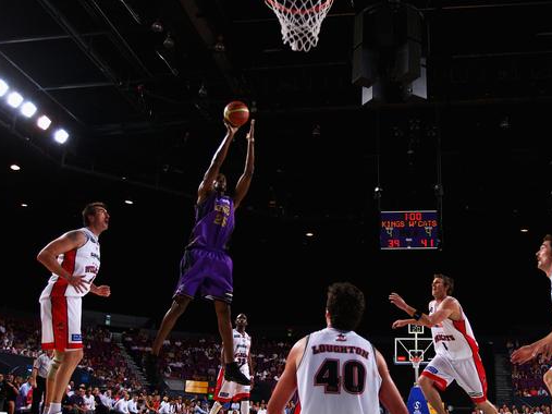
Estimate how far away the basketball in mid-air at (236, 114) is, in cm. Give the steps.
Endpoints: (236, 100), (236, 128)
Real size: about 23.5 cm
Size in pixels = 128 - 100 = 28 px
Focal length: about 640 px
Distance = focal length * real size / size in pixels = 640 * 23.5 / 28 = 537.1 cm
